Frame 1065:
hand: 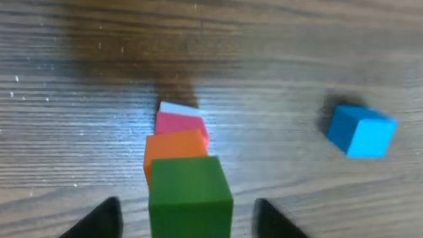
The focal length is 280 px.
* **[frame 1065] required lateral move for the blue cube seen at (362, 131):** Right
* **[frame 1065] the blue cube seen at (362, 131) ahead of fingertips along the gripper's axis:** 7.7 centimetres
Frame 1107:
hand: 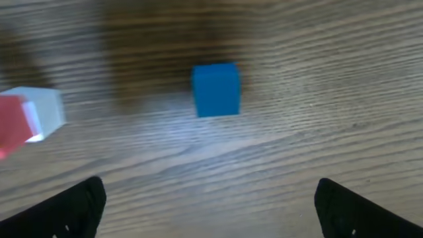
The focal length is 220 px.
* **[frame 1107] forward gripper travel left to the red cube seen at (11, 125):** 2.4 centimetres
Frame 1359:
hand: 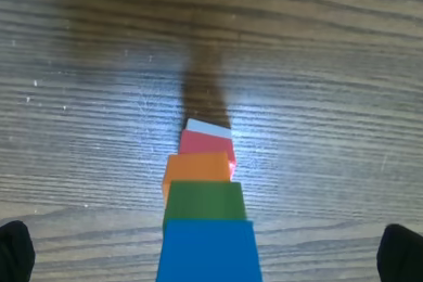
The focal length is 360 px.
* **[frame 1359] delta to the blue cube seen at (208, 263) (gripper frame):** 0.0 centimetres to the right, then 0.8 centimetres down, then 0.1 centimetres back
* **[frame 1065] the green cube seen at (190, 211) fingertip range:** 1.5 centimetres
